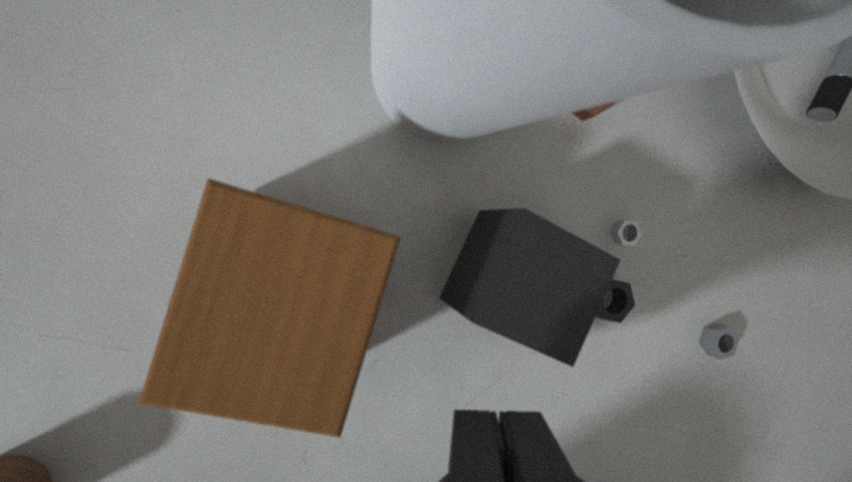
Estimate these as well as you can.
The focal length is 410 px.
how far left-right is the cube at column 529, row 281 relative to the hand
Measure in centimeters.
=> Right by 1.0 cm
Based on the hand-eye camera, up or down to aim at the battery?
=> Up
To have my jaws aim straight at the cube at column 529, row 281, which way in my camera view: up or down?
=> Up
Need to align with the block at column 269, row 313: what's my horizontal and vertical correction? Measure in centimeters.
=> Left by 5.3 cm / up by 4.4 cm
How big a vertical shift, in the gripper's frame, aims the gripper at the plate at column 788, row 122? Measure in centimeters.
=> Up by 9.6 cm
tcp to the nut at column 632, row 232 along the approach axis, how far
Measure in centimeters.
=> 6.4 cm
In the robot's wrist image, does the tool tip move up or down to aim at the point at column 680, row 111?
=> Up
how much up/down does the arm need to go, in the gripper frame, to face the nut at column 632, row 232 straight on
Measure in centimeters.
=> Up by 5.1 cm
